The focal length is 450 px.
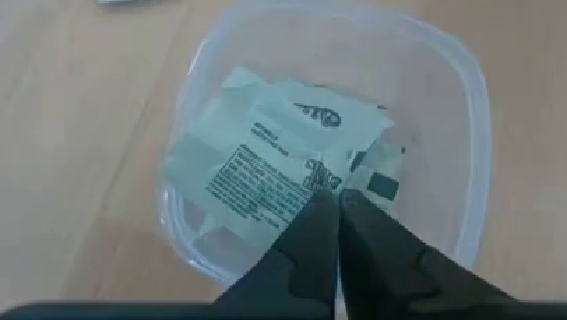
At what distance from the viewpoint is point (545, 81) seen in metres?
0.199

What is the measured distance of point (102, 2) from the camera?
0.175 metres

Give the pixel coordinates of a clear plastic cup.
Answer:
[454, 92]

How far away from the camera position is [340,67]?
18.2 cm

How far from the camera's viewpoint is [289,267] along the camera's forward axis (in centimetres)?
7.0

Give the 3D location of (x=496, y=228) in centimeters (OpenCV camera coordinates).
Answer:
(8.6, 2.8, 18.1)

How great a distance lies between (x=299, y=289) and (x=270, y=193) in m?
0.049

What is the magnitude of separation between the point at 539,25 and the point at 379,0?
0.256ft

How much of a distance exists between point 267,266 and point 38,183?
122mm

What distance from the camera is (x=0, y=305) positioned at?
0.149 meters

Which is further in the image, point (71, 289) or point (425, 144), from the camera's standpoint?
point (425, 144)

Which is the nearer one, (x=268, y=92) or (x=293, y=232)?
(x=293, y=232)

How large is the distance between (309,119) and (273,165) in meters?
0.015

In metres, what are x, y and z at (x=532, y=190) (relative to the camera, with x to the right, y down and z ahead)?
(0.104, 0.013, 0.187)

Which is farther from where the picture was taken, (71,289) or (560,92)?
(560,92)

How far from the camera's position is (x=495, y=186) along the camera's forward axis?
0.607ft

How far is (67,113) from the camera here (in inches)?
6.51

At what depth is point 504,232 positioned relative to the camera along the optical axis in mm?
181
